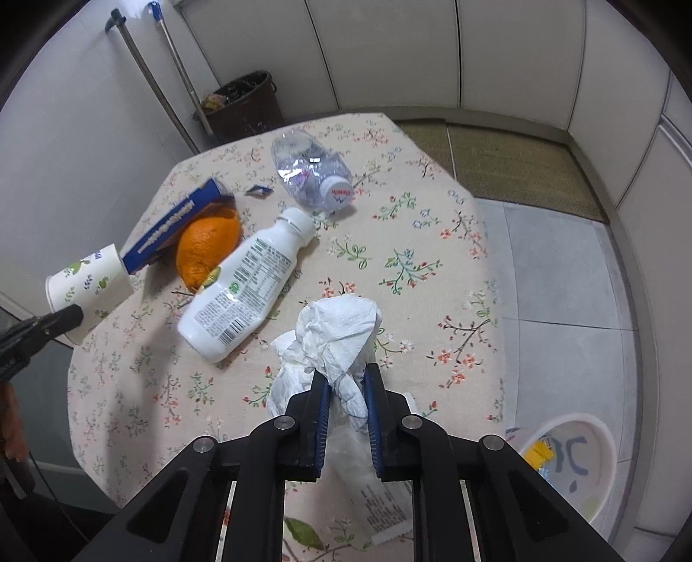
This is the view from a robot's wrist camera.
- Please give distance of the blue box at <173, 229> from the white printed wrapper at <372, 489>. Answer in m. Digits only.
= 0.311
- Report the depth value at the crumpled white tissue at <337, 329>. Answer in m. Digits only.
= 0.105
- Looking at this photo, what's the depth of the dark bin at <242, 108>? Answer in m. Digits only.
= 0.536
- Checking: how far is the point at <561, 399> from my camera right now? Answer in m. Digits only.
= 0.343
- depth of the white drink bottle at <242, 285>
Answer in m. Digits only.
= 0.224
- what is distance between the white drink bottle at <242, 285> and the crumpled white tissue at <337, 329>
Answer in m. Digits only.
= 0.151
